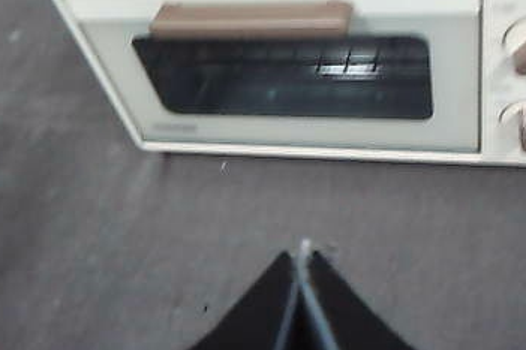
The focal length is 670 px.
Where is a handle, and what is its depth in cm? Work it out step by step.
Position in the image: (268, 20)
Edge pixels: (151, 22), (349, 18)
Span in pixels = sqrt((349 - 151)**2 + (22 - 18)**2) = 198 px
Physical span ~ 13.0 cm
Depth = focal length * physical span / span in pixels = 670 * 13.0 / 198 = 44.0 cm
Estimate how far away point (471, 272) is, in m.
0.489
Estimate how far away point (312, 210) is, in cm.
55.1
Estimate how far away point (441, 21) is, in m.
0.427
